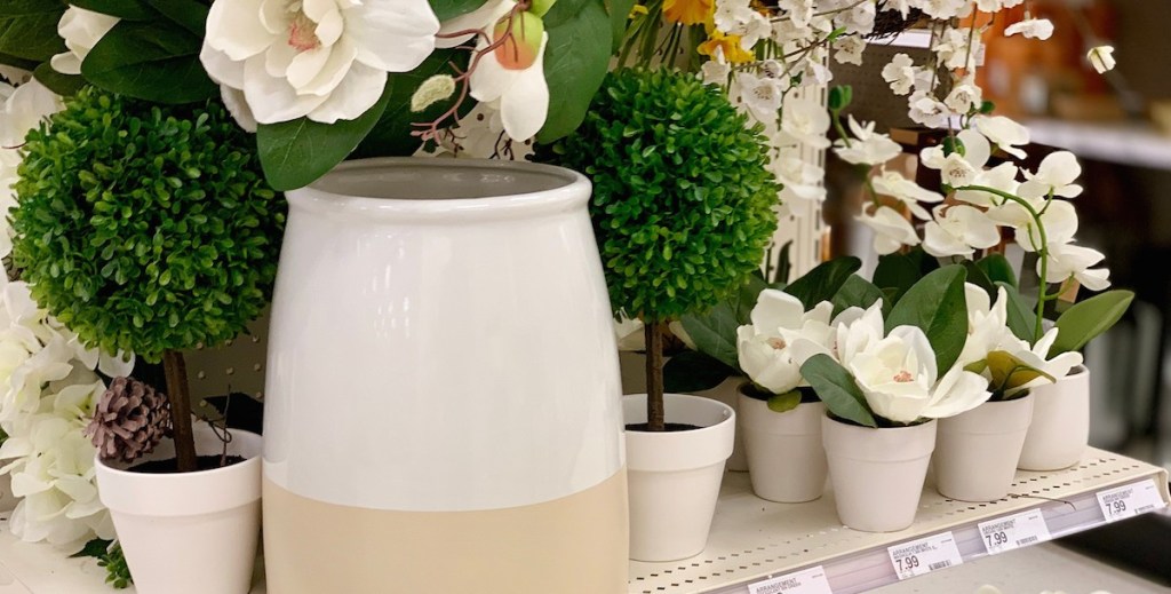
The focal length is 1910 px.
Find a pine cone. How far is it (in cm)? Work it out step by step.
Location: (129, 419)
Edge pixels: (101, 454), (153, 388)
Size in pixels = √((153 - 101)² + (454 - 388)²) = 84 px
Actual size ≈ 5.6 cm
Distance from the camera = focal length × actual size / size in pixels = 1910 × 5.6 / 84 = 127.3 cm
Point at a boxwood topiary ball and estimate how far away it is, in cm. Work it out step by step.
Location: (145, 224)
Edge pixels: (26, 142), (264, 303)
Size in pixels = √((264 - 26)² + (303 - 142)²) = 287 px
Actual size ≈ 17.5 cm
Distance from the camera = focal length × actual size / size in pixels = 1910 × 17.5 / 287 = 116.5 cm
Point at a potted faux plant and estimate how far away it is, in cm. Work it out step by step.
Location: (672, 270)
Edge pixels: (669, 70), (676, 555)
Size in pixels = √((676 - 669)² + (555 - 70)²) = 485 px
Actual size ≈ 31.9 cm
Distance from the camera = focal length × actual size / size in pixels = 1910 × 31.9 / 485 = 125.6 cm
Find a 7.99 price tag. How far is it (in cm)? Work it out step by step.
Location: (924, 555)
Edge pixels: (890, 562), (958, 548)
Size in pixels = √((958 - 890)² + (562 - 548)²) = 69 px
Actual size ≈ 5.1 cm
Distance from the camera = focal length × actual size / size in pixels = 1910 × 5.1 / 69 = 141.2 cm
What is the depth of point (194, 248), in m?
1.157
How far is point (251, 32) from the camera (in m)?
1.076
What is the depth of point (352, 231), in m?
1.128
